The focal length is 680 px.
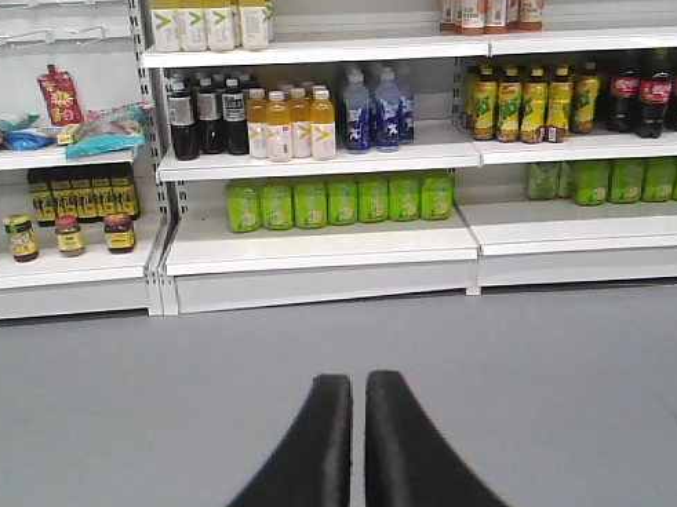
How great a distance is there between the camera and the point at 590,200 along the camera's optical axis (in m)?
2.142

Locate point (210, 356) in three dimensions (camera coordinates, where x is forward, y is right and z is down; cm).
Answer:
(178.5, -33.3, 26.8)

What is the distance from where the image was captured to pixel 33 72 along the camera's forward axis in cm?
202.6

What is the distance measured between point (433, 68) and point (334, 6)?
351 mm

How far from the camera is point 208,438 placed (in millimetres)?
1507

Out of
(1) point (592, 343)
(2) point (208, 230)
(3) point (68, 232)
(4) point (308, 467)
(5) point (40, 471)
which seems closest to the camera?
(4) point (308, 467)

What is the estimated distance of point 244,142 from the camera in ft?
6.301

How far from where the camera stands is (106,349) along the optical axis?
5.997 feet

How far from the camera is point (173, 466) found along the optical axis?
143.8cm

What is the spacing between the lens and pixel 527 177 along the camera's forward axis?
7.202 ft

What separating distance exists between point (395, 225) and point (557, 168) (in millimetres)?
552

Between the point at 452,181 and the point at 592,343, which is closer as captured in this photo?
the point at 592,343

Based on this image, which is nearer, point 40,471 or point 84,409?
point 40,471

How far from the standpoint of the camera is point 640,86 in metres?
1.930

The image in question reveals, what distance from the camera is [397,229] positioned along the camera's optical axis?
205.3 cm

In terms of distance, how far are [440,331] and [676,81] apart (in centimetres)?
97.4

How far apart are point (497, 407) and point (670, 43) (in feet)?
3.429

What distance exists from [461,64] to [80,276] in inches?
49.51

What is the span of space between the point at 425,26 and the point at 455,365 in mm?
1011

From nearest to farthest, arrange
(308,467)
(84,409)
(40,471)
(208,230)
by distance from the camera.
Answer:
(308,467), (40,471), (84,409), (208,230)

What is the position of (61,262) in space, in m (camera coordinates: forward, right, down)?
(1.939, -0.775, 0.025)

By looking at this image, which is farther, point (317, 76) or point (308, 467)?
point (317, 76)

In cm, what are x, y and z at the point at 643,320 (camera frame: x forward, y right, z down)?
(186.3, 83.3, 18.3)
